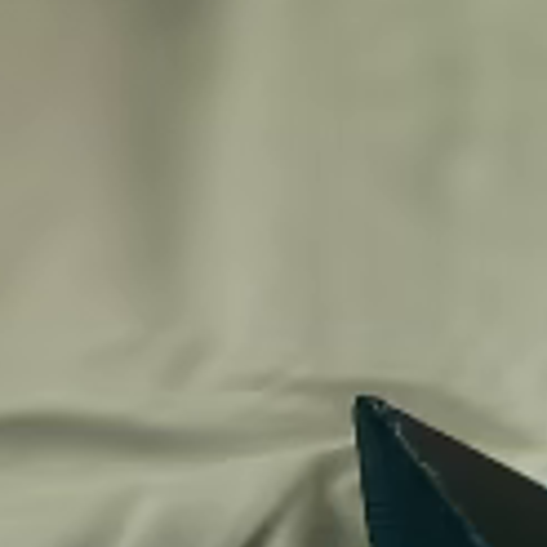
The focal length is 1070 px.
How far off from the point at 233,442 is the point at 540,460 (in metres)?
0.19

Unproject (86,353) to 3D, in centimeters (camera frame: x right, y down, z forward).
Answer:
(-5.4, 2.3, 30.9)

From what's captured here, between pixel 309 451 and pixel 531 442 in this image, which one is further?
pixel 531 442

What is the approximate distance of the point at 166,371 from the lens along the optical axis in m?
0.33

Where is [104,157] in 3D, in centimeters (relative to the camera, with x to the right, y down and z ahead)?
(-4.5, -3.1, 28.0)

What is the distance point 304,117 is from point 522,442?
230mm

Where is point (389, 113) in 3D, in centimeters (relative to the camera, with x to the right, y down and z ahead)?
(3.5, -4.9, 33.3)

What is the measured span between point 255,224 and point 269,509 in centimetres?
12.7

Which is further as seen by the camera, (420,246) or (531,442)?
(531,442)

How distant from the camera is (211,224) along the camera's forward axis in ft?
1.03

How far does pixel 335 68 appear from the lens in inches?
12.29

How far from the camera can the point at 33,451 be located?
31.5 centimetres

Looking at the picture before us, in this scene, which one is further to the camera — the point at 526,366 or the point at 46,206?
the point at 526,366

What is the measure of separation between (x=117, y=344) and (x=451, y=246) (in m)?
0.13

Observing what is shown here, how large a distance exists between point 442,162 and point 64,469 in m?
0.16

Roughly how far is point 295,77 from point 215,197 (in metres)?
0.04

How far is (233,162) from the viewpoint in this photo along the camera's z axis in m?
0.31

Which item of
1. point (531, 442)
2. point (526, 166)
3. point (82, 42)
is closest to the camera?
point (82, 42)

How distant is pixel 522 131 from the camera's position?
1.232 feet

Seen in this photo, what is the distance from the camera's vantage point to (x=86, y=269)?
29.4 centimetres

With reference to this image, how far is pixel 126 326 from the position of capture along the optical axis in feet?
1.03

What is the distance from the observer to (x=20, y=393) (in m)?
0.30

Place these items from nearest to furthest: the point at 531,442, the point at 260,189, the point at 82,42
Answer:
the point at 82,42, the point at 260,189, the point at 531,442
